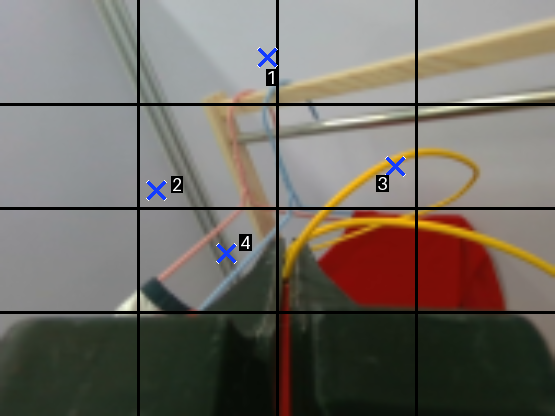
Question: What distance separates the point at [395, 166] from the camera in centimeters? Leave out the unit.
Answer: 45.3

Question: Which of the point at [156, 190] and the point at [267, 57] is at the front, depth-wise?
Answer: point at [267, 57]

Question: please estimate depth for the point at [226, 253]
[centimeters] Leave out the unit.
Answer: 78.9

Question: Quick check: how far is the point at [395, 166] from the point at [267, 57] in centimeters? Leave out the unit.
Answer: 22.3

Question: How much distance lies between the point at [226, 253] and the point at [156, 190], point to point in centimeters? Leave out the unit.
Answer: 19.5

